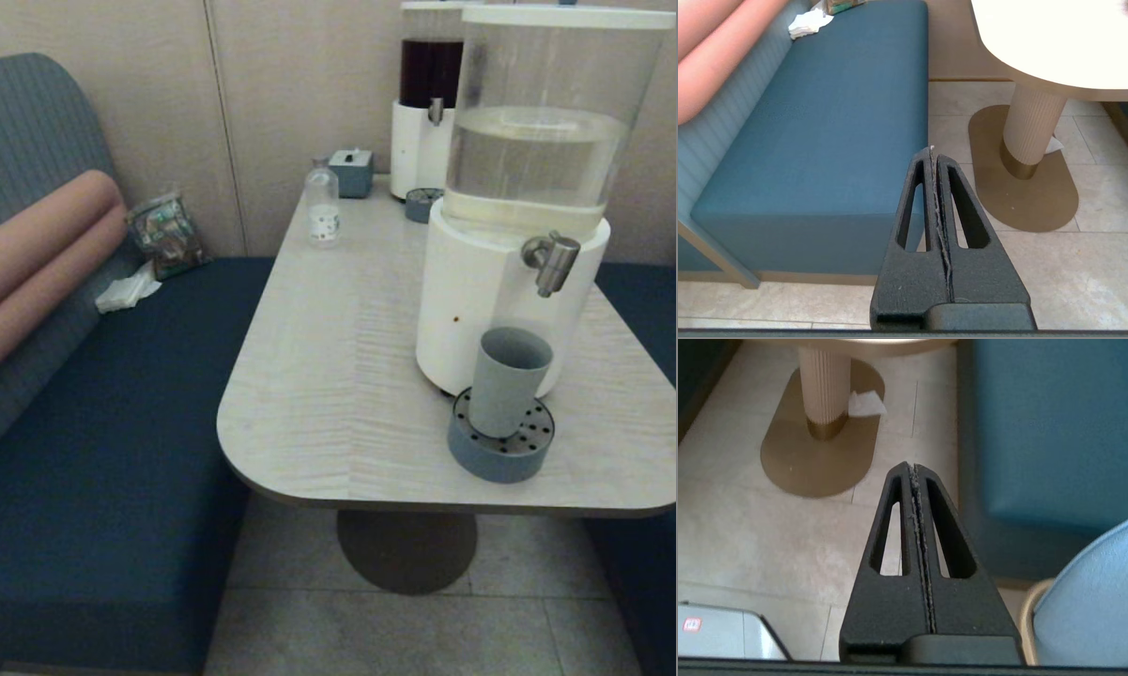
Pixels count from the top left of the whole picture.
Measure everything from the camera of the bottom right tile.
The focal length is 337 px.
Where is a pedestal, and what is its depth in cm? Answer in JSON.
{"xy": [824, 390], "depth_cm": 104.4}
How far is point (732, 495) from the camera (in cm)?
106.1
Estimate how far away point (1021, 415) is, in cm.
71.0
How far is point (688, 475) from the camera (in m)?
1.086
